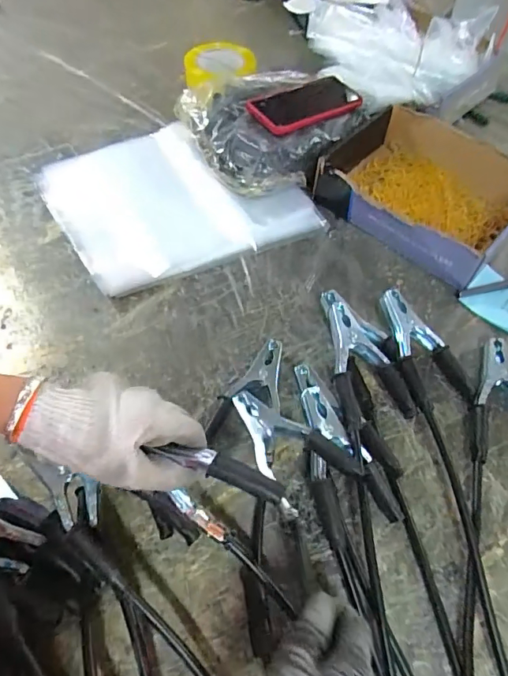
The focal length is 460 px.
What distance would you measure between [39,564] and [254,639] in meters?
0.187

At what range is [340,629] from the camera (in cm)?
31.9

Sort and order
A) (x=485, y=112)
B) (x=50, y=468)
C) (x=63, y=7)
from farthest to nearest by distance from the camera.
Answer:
(x=63, y=7) → (x=485, y=112) → (x=50, y=468)

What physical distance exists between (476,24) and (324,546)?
30.45 inches

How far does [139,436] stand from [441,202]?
20.38 inches

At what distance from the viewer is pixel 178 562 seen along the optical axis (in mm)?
419

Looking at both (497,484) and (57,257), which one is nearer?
(497,484)

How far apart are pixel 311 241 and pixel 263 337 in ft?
0.552

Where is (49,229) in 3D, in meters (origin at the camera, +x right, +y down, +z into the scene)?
(-0.275, -0.146, 0.621)

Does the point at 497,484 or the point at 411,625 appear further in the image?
the point at 497,484

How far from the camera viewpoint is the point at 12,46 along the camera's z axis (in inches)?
34.74

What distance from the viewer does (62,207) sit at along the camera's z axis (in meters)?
0.633

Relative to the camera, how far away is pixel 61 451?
32.3cm

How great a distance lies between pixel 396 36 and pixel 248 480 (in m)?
0.712

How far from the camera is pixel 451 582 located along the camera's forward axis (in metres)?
0.416

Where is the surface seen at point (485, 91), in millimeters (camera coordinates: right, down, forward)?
(373, -398, 730)

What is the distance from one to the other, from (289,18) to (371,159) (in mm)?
416

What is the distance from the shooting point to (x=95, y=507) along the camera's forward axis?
391 mm

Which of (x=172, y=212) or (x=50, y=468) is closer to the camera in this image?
(x=50, y=468)

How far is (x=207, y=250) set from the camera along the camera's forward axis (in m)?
0.604

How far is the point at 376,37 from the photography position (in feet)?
2.316

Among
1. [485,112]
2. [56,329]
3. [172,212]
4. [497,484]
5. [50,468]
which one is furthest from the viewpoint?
[485,112]

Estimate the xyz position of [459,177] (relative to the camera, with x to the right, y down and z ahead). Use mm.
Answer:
(298, -232, 656)
